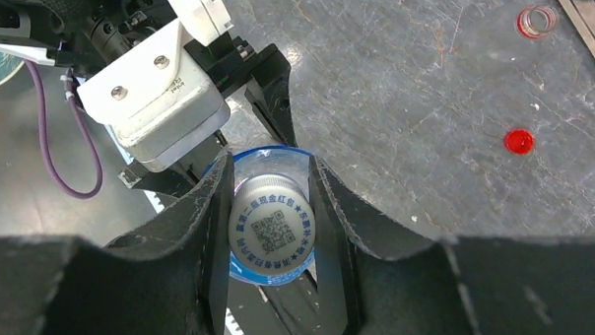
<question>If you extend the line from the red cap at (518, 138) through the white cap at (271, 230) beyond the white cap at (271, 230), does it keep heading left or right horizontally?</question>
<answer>left</answer>
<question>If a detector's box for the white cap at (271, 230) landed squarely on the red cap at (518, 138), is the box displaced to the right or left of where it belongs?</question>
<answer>right</answer>
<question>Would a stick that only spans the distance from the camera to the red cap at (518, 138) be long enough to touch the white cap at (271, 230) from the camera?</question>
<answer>yes</answer>
